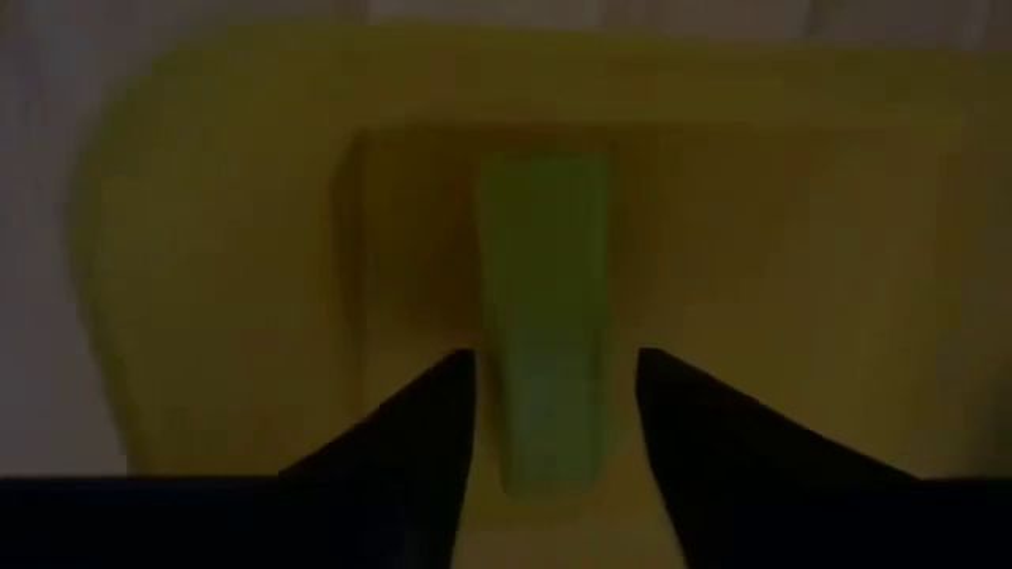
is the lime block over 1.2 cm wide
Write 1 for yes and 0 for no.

1

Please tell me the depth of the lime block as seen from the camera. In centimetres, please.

11.5 cm

